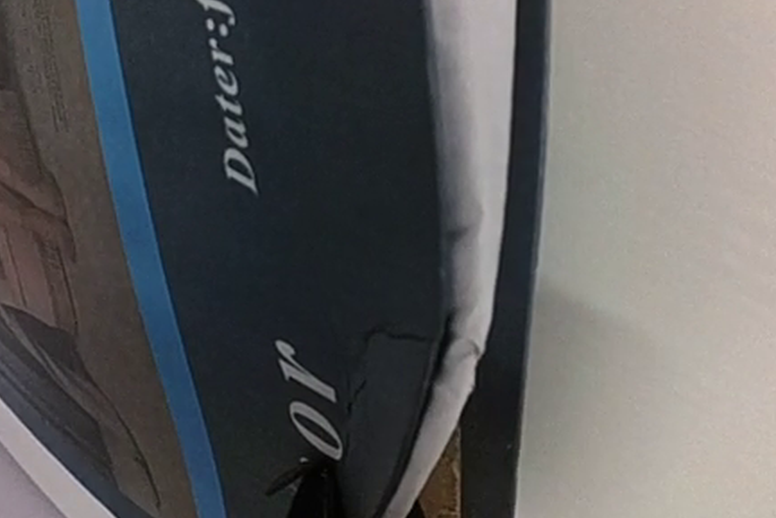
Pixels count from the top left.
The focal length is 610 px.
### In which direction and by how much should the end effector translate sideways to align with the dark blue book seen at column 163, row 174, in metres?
left by 0.028

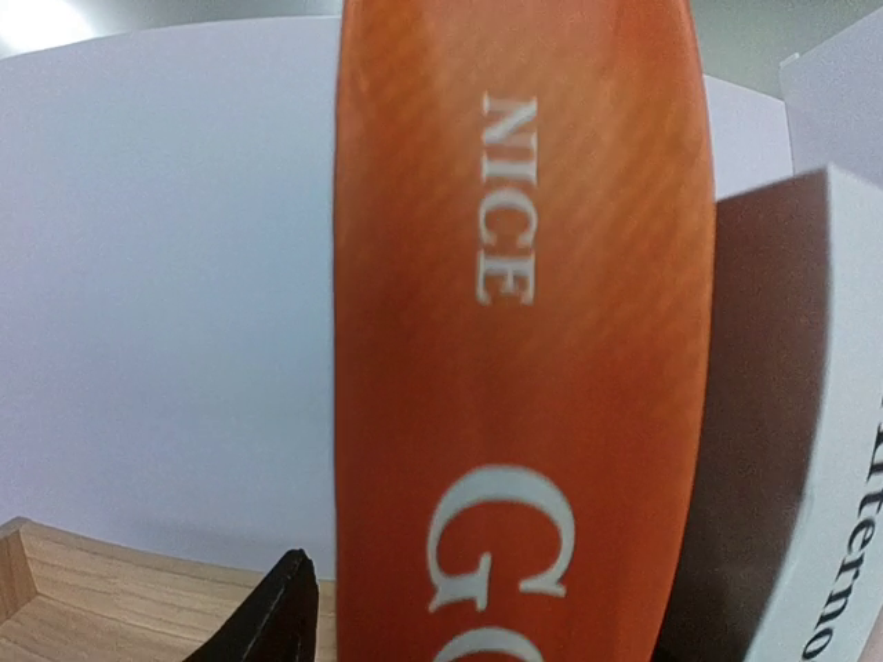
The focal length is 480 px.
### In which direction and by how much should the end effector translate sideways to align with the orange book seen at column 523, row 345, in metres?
right by 0.011

